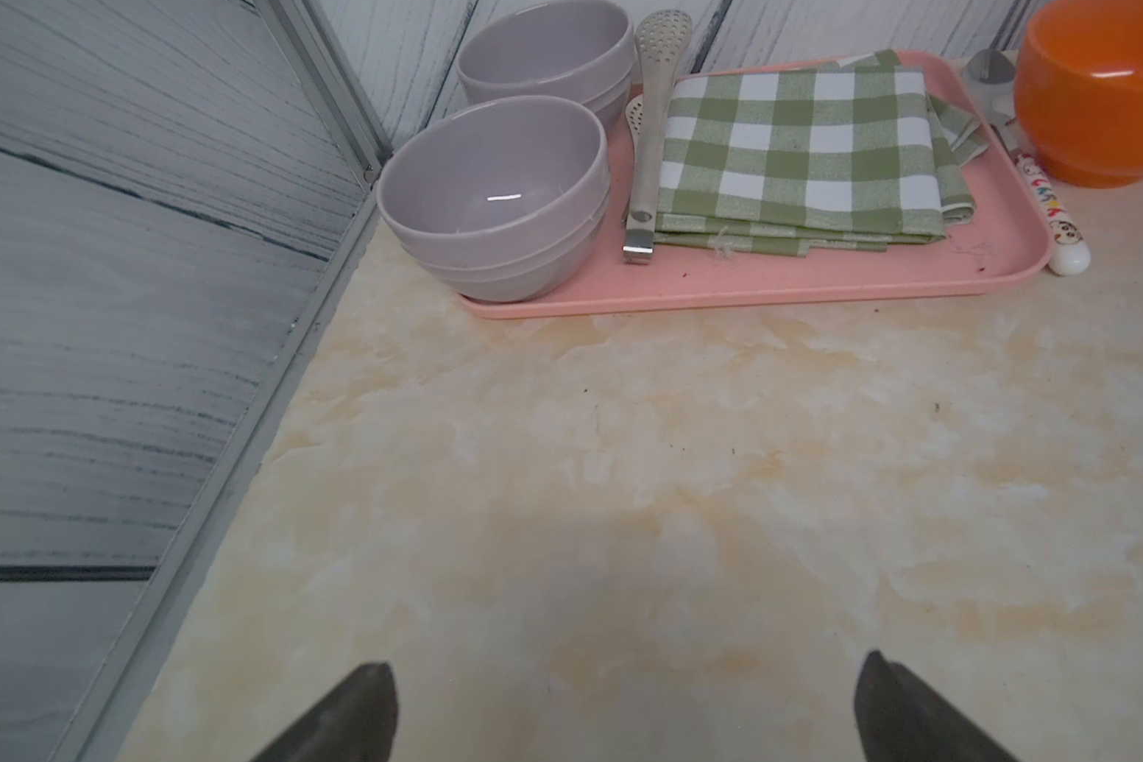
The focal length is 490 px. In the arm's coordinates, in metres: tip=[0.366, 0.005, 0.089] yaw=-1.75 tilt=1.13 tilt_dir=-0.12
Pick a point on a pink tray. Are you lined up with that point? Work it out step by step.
Pink tray: at (769, 286)
Spot straight below the gripper: (649, 729)
Offset right in the image: about 0.070 m
Offset up in the image: about 0.174 m
Image right, in the arm's axes = (cos(yaw), sin(yaw)) = (cos(-1.75), sin(-1.75)) = (-0.178, -0.984)
Image up, in the arm's axes = (-sin(yaw), cos(yaw)) = (0.984, -0.178)
Move = offset right * image right + offset up * image up = 0.070 * (-0.178, -0.984) + 0.174 * (0.984, -0.178) = (0.159, -0.100) m
Target = tip + move = (0.366, 0.005) + (0.159, -0.100) = (0.525, -0.095) m
Distance to move = sqrt(0.159^2 + (-0.100)^2) = 0.188 m
Lined up (within 0.02 m)? 0.188 >= 0.02, so no
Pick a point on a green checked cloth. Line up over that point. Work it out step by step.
Green checked cloth: at (801, 143)
Spot straight below the gripper: (649, 729)
Offset right in the image: about 0.103 m
Offset up in the image: about 0.263 m
Image right, in the arm's axes = (cos(yaw), sin(yaw)) = (cos(-1.75), sin(-1.75)) = (-0.178, -0.984)
Image up, in the arm's axes = (-sin(yaw), cos(yaw)) = (0.984, -0.178)
Move = offset right * image right + offset up * image up = 0.103 * (-0.178, -0.984) + 0.263 * (0.984, -0.178) = (0.240, -0.148) m
Target = tip + move = (0.366, 0.005) + (0.240, -0.148) = (0.606, -0.143) m
Distance to move = sqrt(0.240^2 + (-0.148)^2) = 0.282 m
Lined up before moving (within 0.02 m)? 0.282 >= 0.02, so no
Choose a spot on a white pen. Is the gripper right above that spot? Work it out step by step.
White pen: at (1057, 226)
Spot straight below the gripper: (649, 729)
Offset right in the image: about 0.208 m
Offset up in the image: about 0.188 m
Image right, in the arm's axes = (cos(yaw), sin(yaw)) = (cos(-1.75), sin(-1.75)) = (-0.178, -0.984)
Image up, in the arm's axes = (-sin(yaw), cos(yaw)) = (0.984, -0.178)
Move = offset right * image right + offset up * image up = 0.208 * (-0.178, -0.984) + 0.188 * (0.984, -0.178) = (0.148, -0.238) m
Target = tip + move = (0.366, 0.005) + (0.148, -0.238) = (0.514, -0.233) m
Distance to move = sqrt(0.148^2 + (-0.238)^2) = 0.280 m
Lined up (within 0.02 m)? 0.280 >= 0.02, so no
